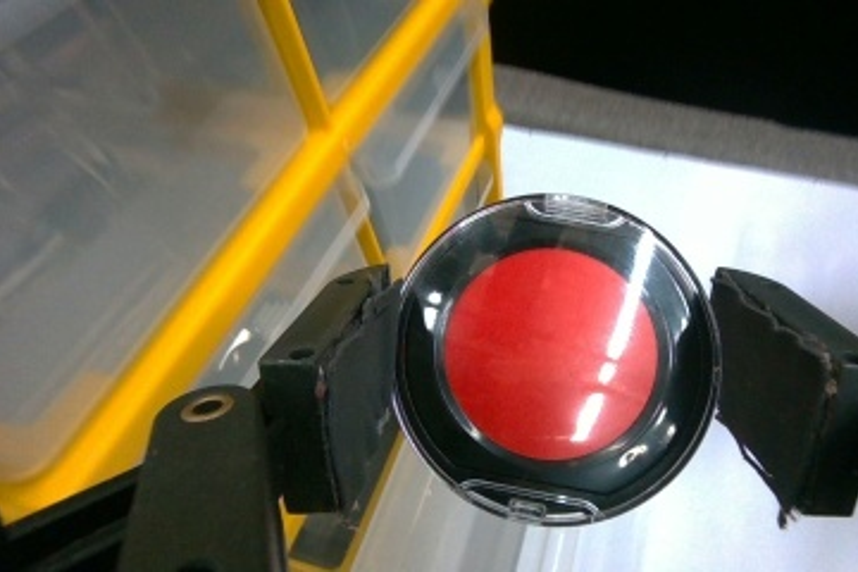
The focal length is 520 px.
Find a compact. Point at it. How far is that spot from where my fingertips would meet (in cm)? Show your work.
Where the fingertips would meet: pixel (547, 320), depth ≈ 11.4 cm
Compact: pixel (561, 353), depth ≈ 8.7 cm
Forward = object depth - fingertip depth = 8.7 - 11.4 = -2.7 cm
Right of the fingertips ≈ 0.0 cm
Down from the fingertips ≈ 0.4 cm
Distance = √(forward² + right² + down²) = √((-2.7)² + 0.0² + 0.4²) = 2.7 cm
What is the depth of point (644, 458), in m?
0.082
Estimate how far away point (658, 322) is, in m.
0.089
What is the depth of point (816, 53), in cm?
54.9
